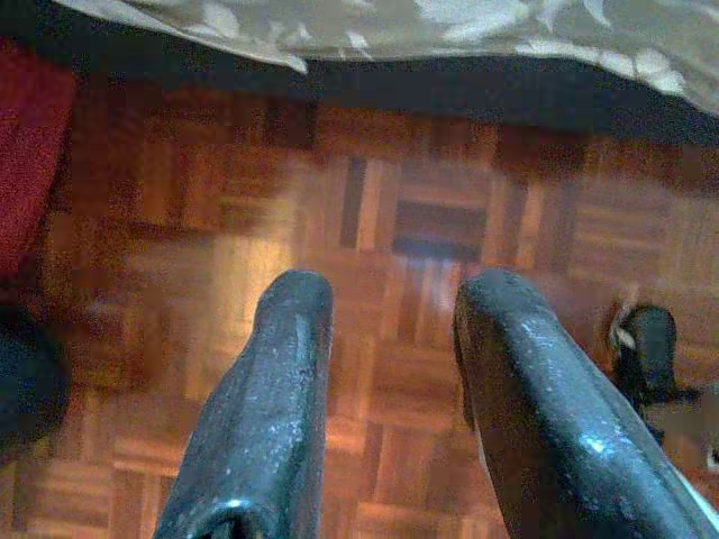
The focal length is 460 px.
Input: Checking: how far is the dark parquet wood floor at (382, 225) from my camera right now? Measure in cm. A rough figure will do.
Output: 67 cm
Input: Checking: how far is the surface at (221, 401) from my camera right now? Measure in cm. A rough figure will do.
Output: 6 cm
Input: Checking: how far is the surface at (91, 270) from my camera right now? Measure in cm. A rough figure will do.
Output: 69 cm
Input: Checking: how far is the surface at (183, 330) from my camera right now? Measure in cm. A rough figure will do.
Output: 69 cm
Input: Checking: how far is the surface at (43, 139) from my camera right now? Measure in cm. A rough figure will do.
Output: 60 cm
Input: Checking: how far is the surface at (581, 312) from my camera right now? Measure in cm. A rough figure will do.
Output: 66 cm
